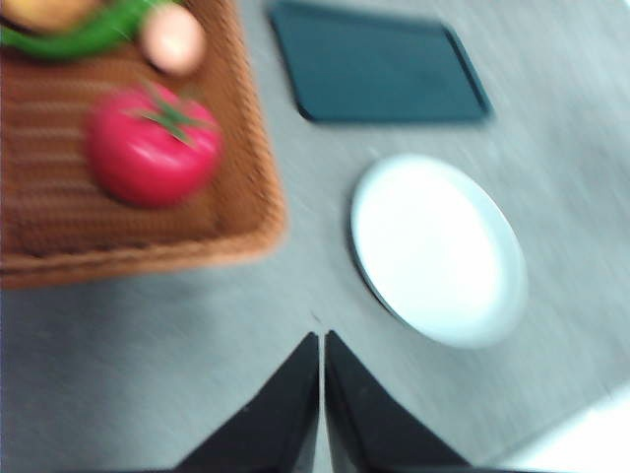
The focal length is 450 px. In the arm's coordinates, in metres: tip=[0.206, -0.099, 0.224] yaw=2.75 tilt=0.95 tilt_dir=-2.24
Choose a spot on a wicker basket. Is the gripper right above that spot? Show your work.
Wicker basket: pixel (258, 197)
Going straight down, the gripper lands at: (208, 439)
Offset right in the picture ~ 0.005 m
Offset up in the picture ~ 0.147 m
Picture right, in the arm's axes = (cos(yaw), sin(yaw)) = (cos(2.75), sin(2.75)) = (-0.924, 0.382)
Picture up, in the arm's axes = (-sin(yaw), cos(yaw)) = (-0.382, -0.924)
Move = offset right * picture right + offset up * picture up = 0.005 * (-0.924, 0.382) + 0.147 * (-0.382, -0.924) = (-0.061, -0.134) m
Target = tip + move = (0.206, -0.099) + (-0.061, -0.134) = (0.145, -0.233) m
Length of the move = sqrt((-0.061)**2 + (-0.134)**2) = 0.147 m
Lined up (within 0.02 m)? 0.147 >= 0.02, so no
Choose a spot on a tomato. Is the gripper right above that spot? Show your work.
Tomato: pixel (151, 145)
Going straight down, the gripper lands at: (208, 439)
Offset right in the picture ~ -0.067 m
Offset up in the picture ~ 0.147 m
Picture right, in the arm's axes = (cos(yaw), sin(yaw)) = (cos(2.75), sin(2.75)) = (-0.924, 0.382)
Picture up, in the arm's axes = (-sin(yaw), cos(yaw)) = (-0.382, -0.924)
Move = offset right * picture right + offset up * picture up = -0.067 * (-0.924, 0.382) + 0.147 * (-0.382, -0.924) = (0.006, -0.161) m
Target = tip + move = (0.206, -0.099) + (0.006, -0.161) = (0.212, -0.260) m
Length of the move = sqrt(0.006**2 + (-0.161)**2) = 0.161 m
Lined up (within 0.02 m)? 0.161 >= 0.02, so no
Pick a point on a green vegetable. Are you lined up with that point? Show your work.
Green vegetable: pixel (88, 35)
Going straight down, the gripper lands at: (208, 439)
Offset right in the picture ~ -0.132 m
Offset up in the picture ~ 0.264 m
Picture right, in the arm's axes = (cos(yaw), sin(yaw)) = (cos(2.75), sin(2.75)) = (-0.924, 0.382)
Picture up, in the arm's axes = (-sin(yaw), cos(yaw)) = (-0.382, -0.924)
Move = offset right * picture right + offset up * picture up = -0.132 * (-0.924, 0.382) + 0.264 * (-0.382, -0.924) = (0.021, -0.294) m
Target = tip + move = (0.206, -0.099) + (0.021, -0.294) = (0.227, -0.393) m
Length of the move = sqrt(0.021**2 + (-0.294)**2) = 0.295 m
Lined up (within 0.02 m)? 0.295 >= 0.02, so no
